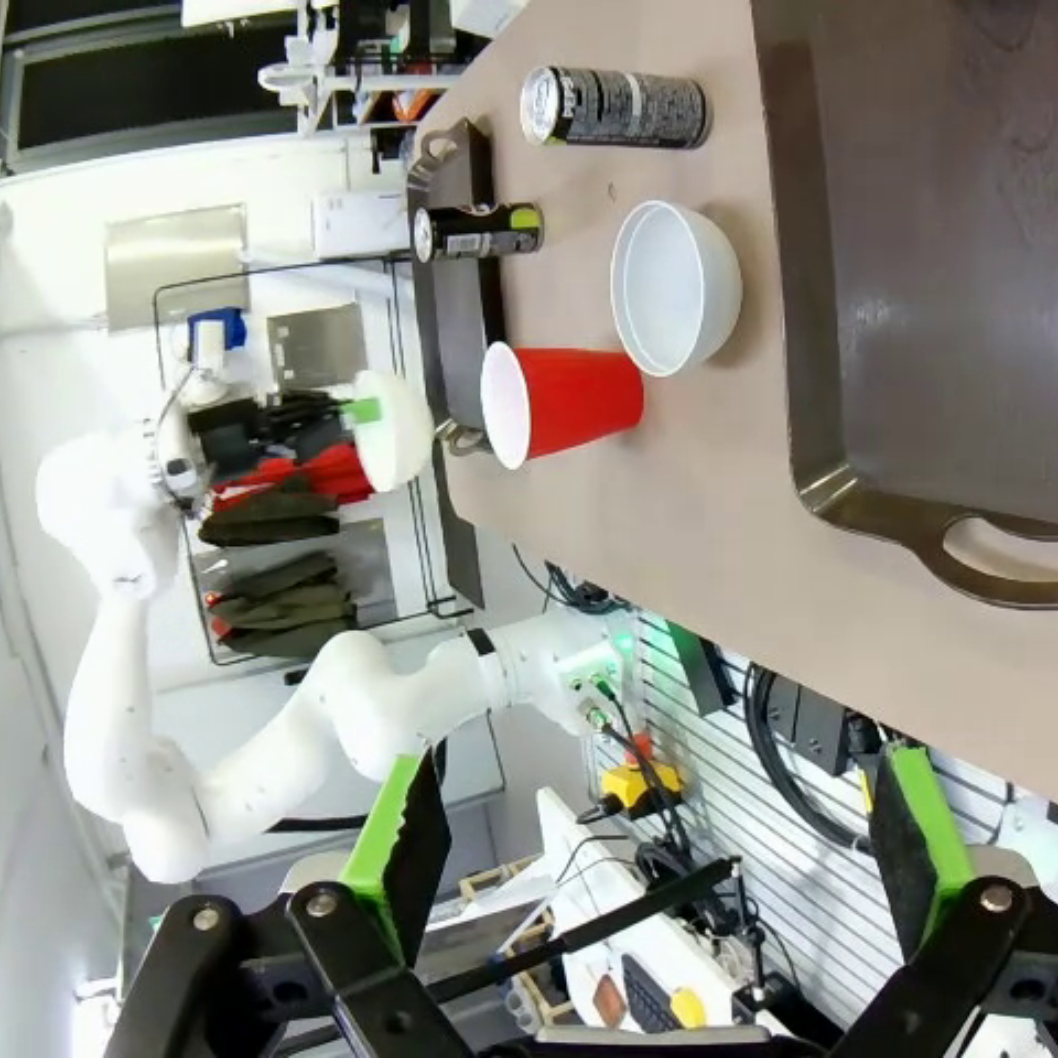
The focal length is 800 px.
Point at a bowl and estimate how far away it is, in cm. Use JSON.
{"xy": [677, 287], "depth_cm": 53.8}
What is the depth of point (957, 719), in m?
0.403
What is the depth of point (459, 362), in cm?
97.6
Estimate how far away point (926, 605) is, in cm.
40.9
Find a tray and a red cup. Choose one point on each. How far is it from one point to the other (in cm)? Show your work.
Tray: at (1056, 314), depth ≈ 30.0 cm
Red cup: at (552, 402), depth ≈ 57.0 cm
Difference across the image ≈ 24.3 cm
Depth difference = 57.0 - 30.0 = 27.0 cm
Total distance = sqrt(difference across the image^2 + depth difference^2) = sqrt(24.3^2 + 27.0^2) = 36.3 cm
